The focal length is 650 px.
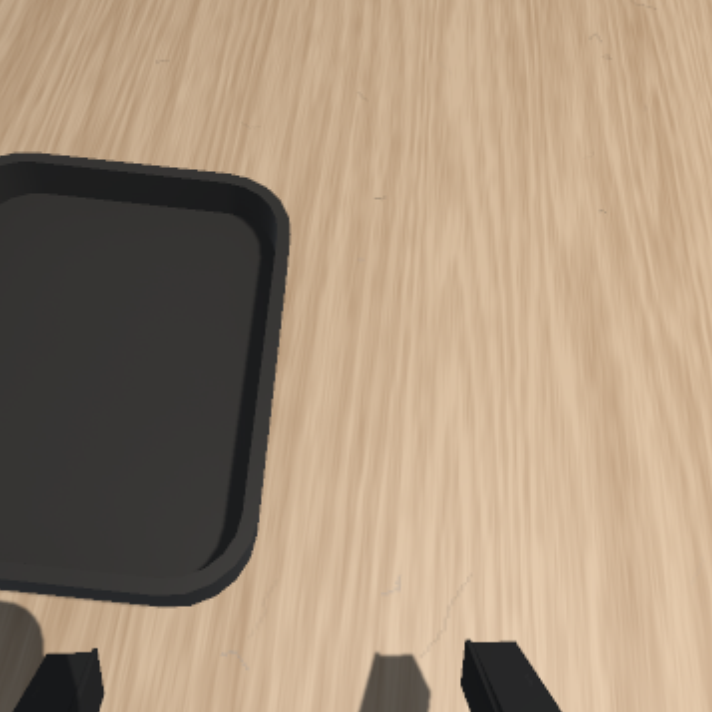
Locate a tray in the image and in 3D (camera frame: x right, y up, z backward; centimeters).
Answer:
(76,385), at (-6.1, -0.7, -13.6)

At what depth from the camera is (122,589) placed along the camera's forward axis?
0.11 meters

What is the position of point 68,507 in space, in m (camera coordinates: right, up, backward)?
(-0.057, -0.030, -0.123)

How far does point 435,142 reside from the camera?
0.19 meters

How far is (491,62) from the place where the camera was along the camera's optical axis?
0.21 meters

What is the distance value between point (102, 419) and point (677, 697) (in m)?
0.13

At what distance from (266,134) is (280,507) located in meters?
0.11

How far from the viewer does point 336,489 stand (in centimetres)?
13.7

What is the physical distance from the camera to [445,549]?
13.4cm

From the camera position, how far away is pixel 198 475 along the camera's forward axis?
13.1cm

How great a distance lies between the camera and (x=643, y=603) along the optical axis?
0.14 m

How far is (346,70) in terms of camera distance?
0.20m

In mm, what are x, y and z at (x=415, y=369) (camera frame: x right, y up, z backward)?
(13, -4, -155)

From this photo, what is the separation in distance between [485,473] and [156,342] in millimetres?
79
